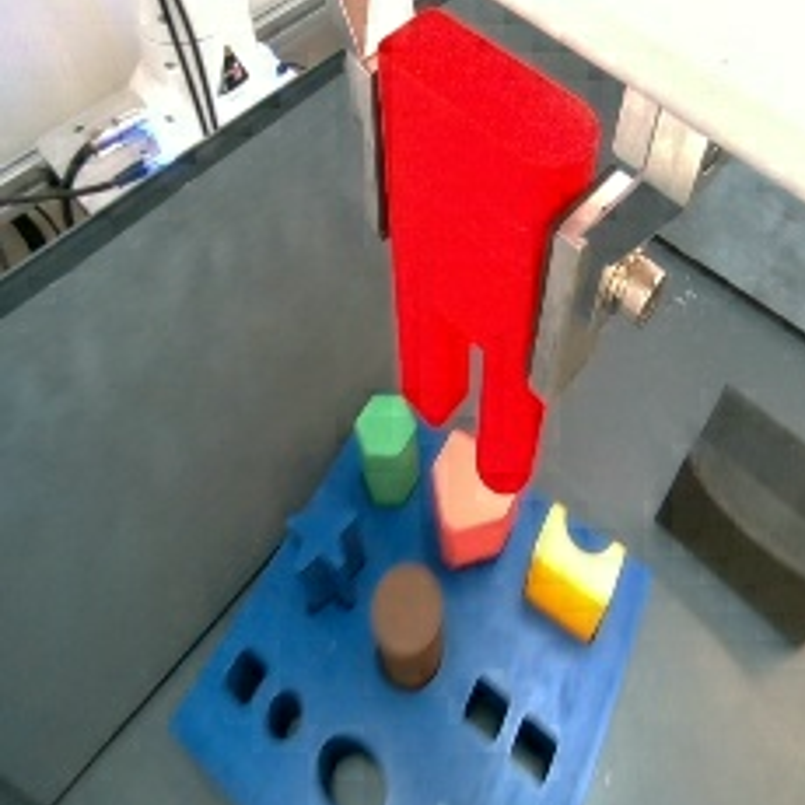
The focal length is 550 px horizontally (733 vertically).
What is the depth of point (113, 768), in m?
0.366
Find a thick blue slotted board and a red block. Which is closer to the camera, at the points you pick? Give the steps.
Thick blue slotted board: pixel (432, 757), depth ≈ 32.3 cm
Red block: pixel (488, 152), depth ≈ 11.0 cm
Depths: 11.0 < 32.3
Answer: red block
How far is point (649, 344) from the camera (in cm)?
53.1
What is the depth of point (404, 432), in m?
0.368
